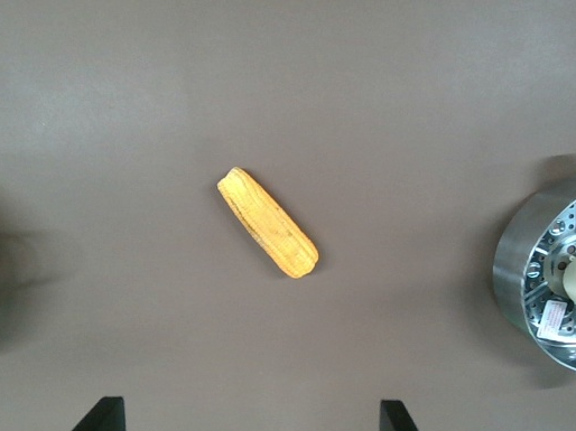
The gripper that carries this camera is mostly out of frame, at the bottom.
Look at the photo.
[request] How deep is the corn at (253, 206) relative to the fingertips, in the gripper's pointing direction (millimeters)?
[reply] 356 mm
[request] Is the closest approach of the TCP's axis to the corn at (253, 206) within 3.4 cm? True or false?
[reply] False
